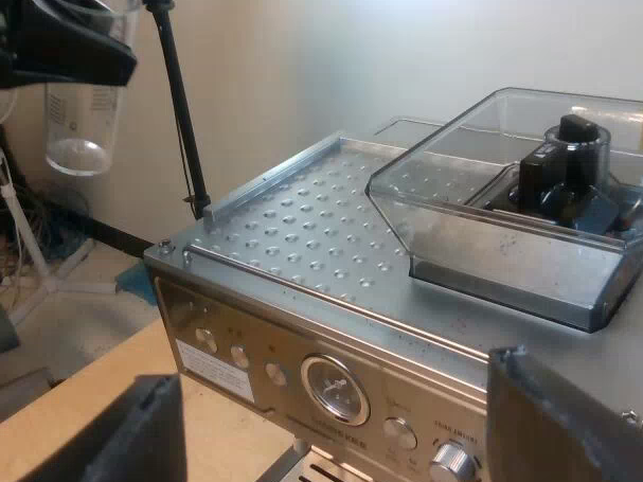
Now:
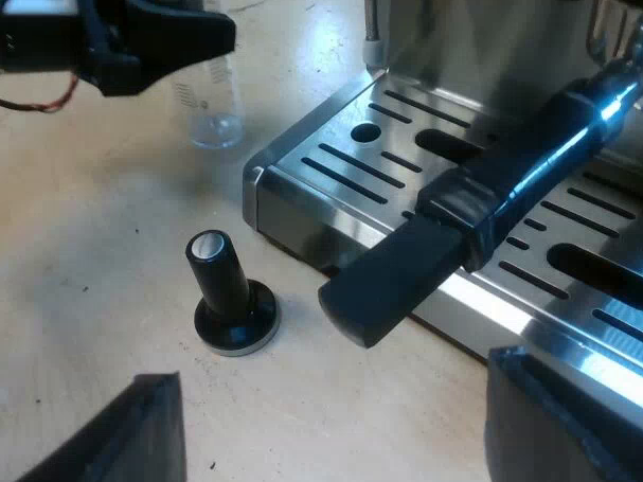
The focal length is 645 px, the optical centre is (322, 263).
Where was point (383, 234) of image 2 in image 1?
out of view
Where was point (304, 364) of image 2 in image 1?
out of view
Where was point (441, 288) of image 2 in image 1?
out of view
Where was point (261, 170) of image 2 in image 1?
out of view
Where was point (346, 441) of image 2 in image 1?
out of view
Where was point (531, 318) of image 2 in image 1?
out of view
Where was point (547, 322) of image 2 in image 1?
out of view
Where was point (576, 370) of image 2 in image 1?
out of view
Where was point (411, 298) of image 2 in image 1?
out of view
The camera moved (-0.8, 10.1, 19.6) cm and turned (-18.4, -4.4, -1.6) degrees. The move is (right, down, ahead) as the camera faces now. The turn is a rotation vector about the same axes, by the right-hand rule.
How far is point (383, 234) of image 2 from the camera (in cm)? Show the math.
In image 1: out of view, so can't triangulate
Depth by eye ≈ 34.6 cm
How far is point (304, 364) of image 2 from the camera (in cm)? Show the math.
In image 1: out of view, so can't triangulate
Depth by eye ≈ 36.7 cm
